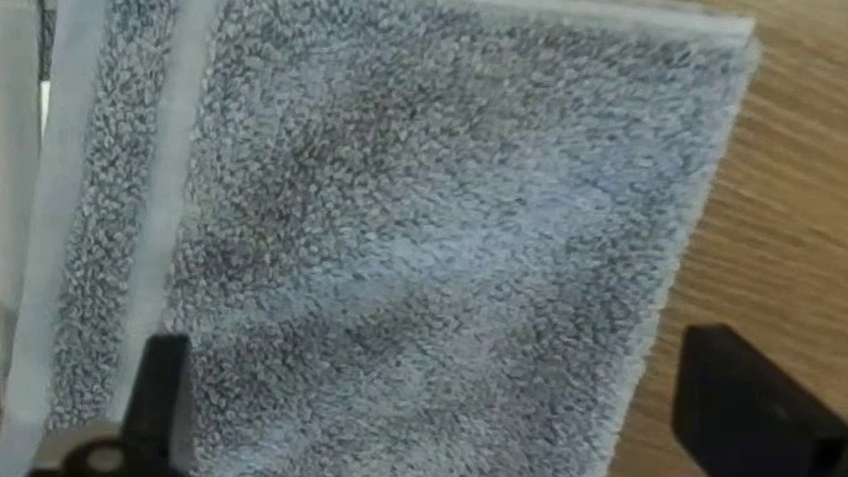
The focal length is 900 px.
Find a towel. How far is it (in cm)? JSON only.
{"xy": [387, 148], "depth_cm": 24.6}
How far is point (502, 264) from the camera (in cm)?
25.8
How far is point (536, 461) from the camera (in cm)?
27.7
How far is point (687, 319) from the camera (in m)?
0.27
